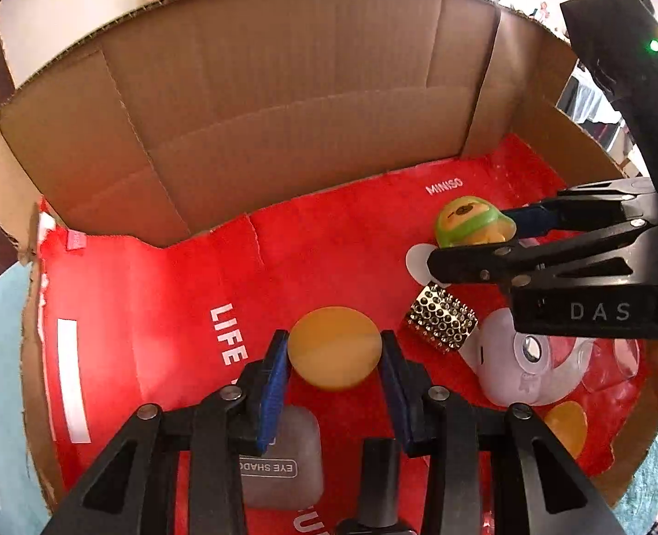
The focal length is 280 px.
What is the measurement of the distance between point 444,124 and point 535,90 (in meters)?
0.101

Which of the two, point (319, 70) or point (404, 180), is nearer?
point (319, 70)

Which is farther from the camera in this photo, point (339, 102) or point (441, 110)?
point (441, 110)

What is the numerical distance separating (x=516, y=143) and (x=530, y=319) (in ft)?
0.698

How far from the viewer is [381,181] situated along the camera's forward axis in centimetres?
18.9

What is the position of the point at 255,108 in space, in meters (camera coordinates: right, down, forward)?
(-0.035, -0.076, 0.118)

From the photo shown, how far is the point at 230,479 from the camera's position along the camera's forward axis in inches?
1.87

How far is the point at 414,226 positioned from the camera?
172mm

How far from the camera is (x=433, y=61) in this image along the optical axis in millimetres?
124

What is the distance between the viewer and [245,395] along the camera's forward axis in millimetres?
75

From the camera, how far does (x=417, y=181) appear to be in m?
0.192

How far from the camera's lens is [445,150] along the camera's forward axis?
19.4 cm

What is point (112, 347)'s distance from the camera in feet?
0.335

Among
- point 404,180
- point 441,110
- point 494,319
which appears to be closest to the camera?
point 494,319

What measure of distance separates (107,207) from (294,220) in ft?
0.369

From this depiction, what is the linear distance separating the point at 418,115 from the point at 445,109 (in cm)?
2.3

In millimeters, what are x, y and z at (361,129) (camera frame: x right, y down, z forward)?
(19, -81, 153)

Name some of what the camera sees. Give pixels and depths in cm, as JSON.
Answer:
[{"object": "open cardboard box", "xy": [289, 87], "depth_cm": 11.5}]
